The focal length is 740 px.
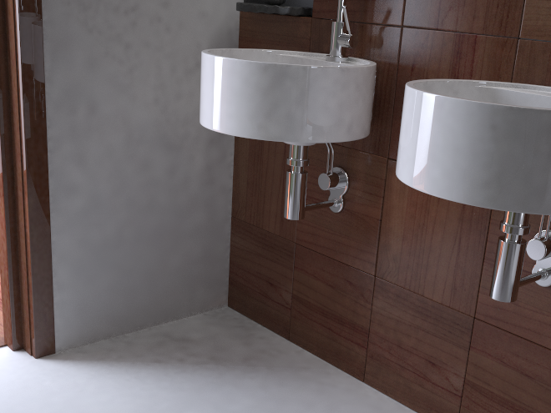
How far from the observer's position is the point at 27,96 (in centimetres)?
187

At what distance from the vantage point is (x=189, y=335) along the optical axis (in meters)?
2.26

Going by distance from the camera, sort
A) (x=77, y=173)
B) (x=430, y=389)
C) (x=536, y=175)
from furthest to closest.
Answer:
(x=77, y=173), (x=430, y=389), (x=536, y=175)

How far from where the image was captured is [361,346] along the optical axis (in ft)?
6.61

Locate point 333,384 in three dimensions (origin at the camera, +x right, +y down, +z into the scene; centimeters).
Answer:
(16, 49, 201)

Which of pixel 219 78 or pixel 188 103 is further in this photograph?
pixel 188 103

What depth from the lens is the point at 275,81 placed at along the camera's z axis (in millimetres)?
1592

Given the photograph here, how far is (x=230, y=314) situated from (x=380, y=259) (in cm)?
70

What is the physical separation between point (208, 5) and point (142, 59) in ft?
0.86

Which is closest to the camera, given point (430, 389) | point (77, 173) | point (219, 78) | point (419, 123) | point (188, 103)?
point (419, 123)

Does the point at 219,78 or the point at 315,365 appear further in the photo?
the point at 315,365

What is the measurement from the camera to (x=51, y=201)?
1.98m

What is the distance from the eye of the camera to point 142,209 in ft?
7.13

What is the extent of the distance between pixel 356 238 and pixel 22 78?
933 mm

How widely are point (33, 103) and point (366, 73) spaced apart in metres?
0.84

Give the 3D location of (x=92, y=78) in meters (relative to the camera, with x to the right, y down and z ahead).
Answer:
(-0.48, -0.34, 1.98)

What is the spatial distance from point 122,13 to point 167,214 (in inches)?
23.2

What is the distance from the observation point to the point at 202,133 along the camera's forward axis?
88.5 inches

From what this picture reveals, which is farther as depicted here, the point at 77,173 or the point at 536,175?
the point at 77,173

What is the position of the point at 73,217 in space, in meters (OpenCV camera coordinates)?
(-0.55, 0.03, 2.04)

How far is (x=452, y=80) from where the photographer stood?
1.49 meters

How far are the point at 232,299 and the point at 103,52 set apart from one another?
909mm

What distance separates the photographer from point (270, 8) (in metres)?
2.00
